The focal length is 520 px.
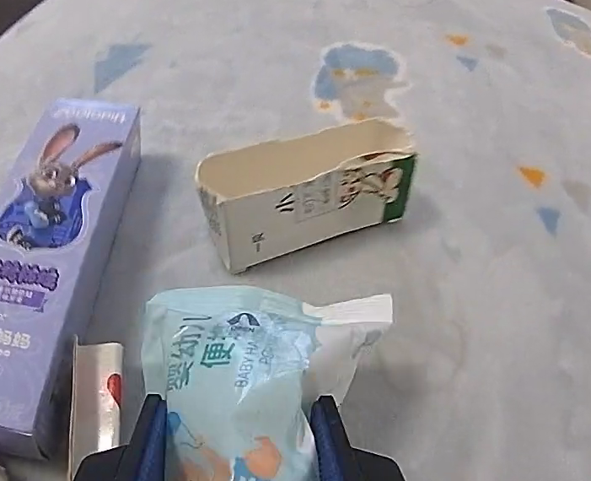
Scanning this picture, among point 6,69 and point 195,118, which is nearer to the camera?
point 195,118

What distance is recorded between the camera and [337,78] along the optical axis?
293 millimetres

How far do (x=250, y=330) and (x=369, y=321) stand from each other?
1.28 inches

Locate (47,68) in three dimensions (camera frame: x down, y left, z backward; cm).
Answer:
(-11.6, 15.7, -29.7)

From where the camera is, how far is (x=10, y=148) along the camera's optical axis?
0.810 ft

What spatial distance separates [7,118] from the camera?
0.264 meters

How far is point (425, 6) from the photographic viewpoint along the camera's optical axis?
36.8 cm

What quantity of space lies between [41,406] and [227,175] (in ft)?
0.333

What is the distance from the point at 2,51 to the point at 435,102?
11.67 inches

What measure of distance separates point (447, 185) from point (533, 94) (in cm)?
12.3

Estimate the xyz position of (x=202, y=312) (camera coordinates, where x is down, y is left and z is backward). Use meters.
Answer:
(0.018, 0.023, -0.125)

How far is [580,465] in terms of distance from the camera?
0.158 m

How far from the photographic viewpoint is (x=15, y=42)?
323mm

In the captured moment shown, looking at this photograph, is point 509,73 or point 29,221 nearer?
point 29,221

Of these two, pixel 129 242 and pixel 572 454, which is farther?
pixel 129 242

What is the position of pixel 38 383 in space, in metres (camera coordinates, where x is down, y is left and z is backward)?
(0.041, 0.076, -0.136)

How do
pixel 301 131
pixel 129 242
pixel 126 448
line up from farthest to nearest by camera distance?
1. pixel 301 131
2. pixel 129 242
3. pixel 126 448

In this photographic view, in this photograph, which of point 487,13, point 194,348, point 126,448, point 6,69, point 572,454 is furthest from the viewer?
point 487,13

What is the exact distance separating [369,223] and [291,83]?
11.3 cm

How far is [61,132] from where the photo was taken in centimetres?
20.4

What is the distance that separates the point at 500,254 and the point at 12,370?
0.645 feet

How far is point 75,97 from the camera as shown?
0.276 metres

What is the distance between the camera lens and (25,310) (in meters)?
0.149
